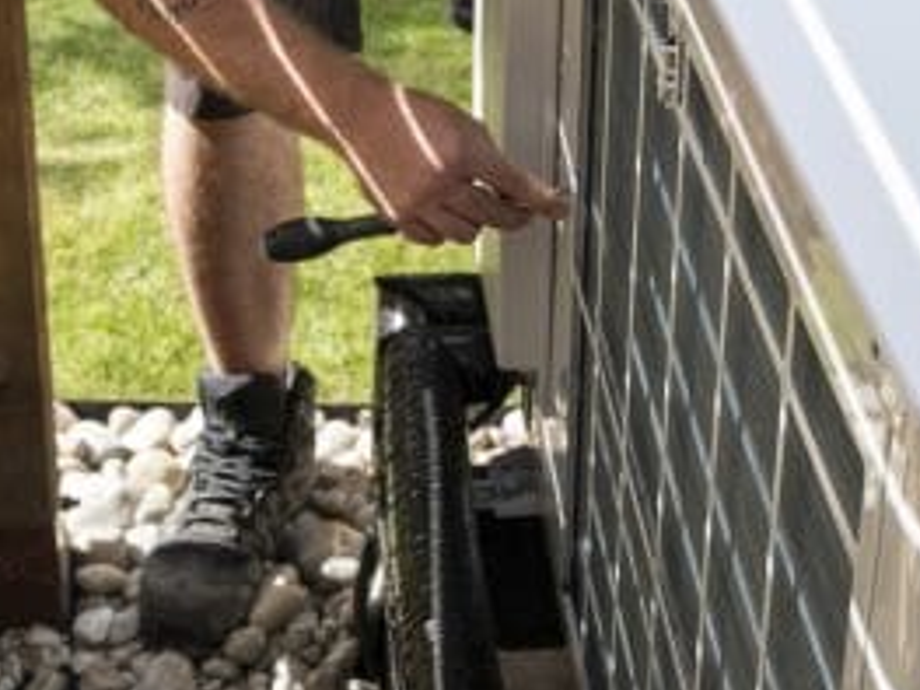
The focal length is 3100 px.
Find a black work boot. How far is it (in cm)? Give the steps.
Position in the image: (229, 506)
Opposite edges: (176, 642), (292, 369)
Size in pixels = √((292 − 176)² + (642 − 369)²) = 297 px
True size ≈ 26.9 cm
Distance = focal length × true size / size in pixels = 3100 × 26.9 / 297 = 280.8 cm
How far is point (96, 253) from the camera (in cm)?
346.3
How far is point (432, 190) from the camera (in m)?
2.13
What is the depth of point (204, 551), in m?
2.78
